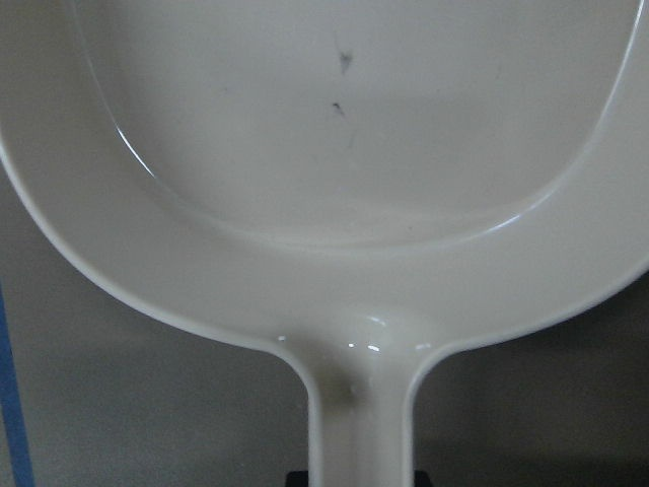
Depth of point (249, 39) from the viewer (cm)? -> It's roughly 17 centimeters from the lens.
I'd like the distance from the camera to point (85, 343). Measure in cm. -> Looks like 21 centimeters.
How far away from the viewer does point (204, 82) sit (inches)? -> 7 inches, roughly.
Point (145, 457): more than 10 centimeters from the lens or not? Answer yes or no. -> yes
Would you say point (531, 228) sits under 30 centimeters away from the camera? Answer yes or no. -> yes
